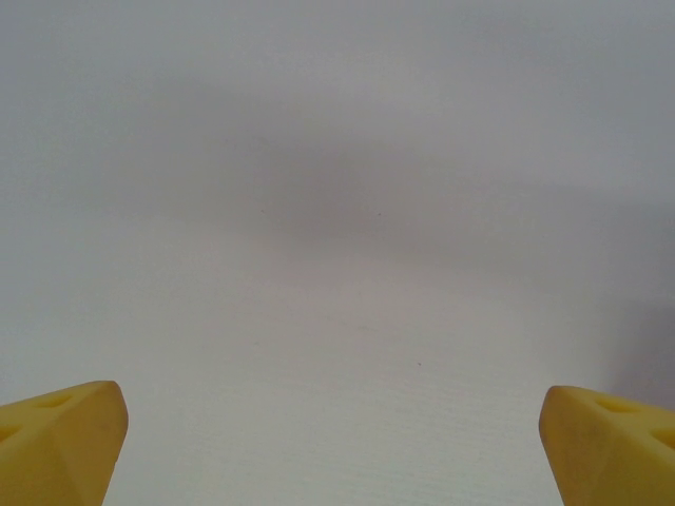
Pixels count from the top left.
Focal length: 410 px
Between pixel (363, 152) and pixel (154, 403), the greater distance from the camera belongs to pixel (363, 152).
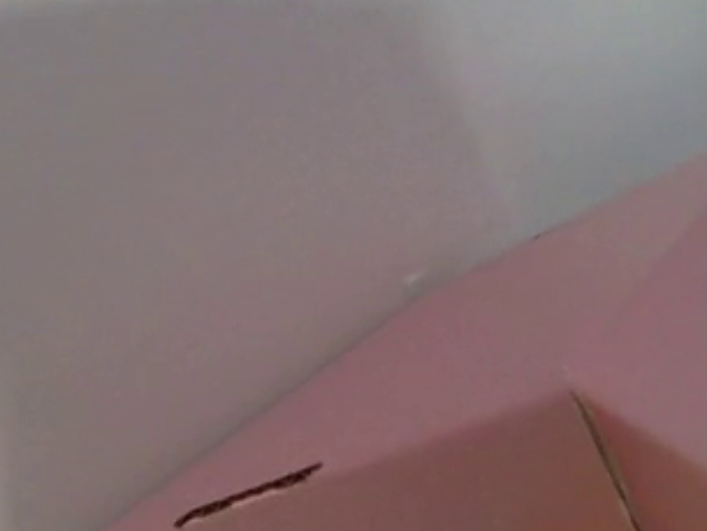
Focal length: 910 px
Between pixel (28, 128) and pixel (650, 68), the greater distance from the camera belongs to pixel (650, 68).
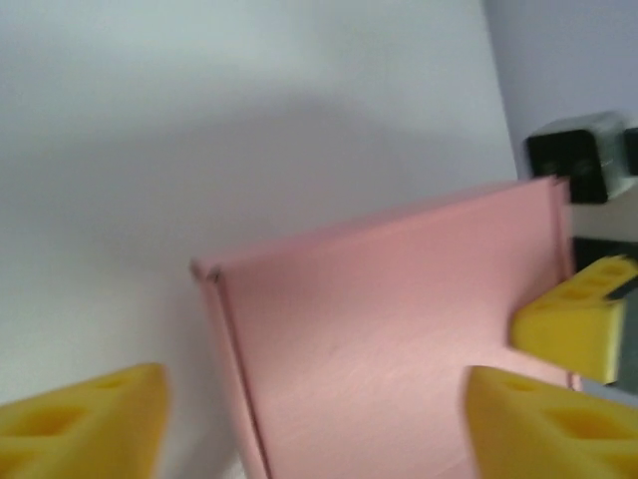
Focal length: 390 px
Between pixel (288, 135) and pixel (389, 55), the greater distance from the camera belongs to pixel (389, 55).
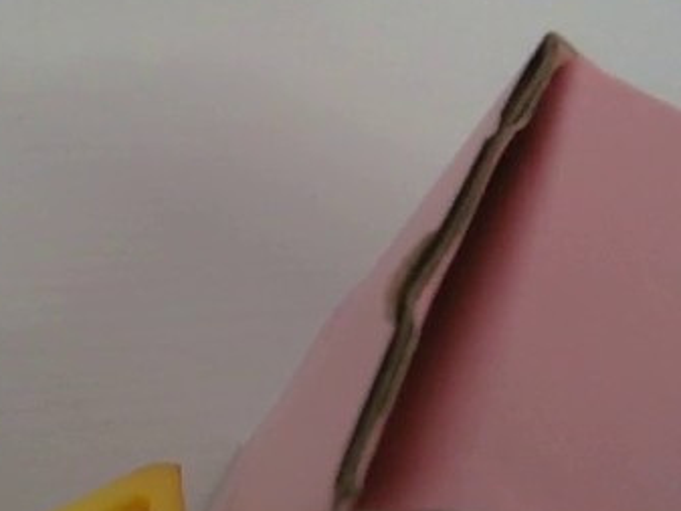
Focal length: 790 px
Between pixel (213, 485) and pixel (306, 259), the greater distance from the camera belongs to pixel (306, 259).
